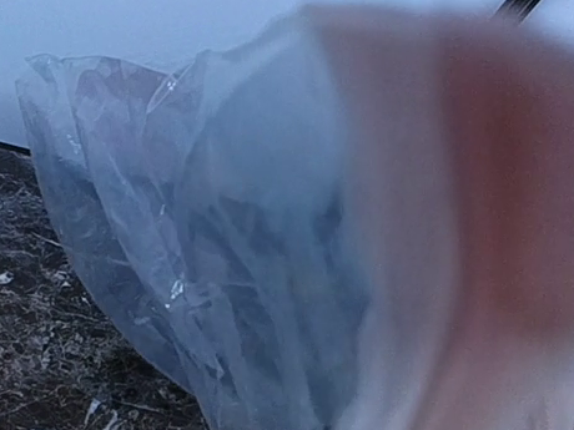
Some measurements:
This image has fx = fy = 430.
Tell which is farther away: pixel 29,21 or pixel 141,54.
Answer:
pixel 141,54
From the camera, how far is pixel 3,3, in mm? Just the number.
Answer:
316
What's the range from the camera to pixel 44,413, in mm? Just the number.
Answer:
244
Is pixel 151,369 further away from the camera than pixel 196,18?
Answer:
Nope.
